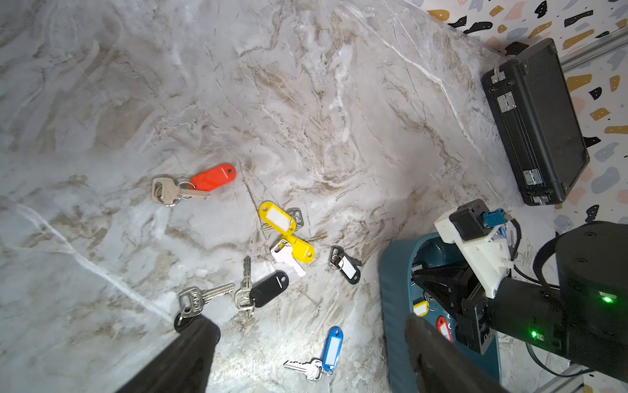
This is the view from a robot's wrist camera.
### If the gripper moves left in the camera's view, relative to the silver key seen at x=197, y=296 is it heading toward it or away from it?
Toward it.

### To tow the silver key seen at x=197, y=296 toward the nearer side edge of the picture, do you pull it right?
No.

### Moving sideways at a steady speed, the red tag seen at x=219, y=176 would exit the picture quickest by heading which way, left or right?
Left.

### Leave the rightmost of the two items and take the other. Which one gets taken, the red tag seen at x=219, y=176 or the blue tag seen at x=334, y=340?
The red tag.

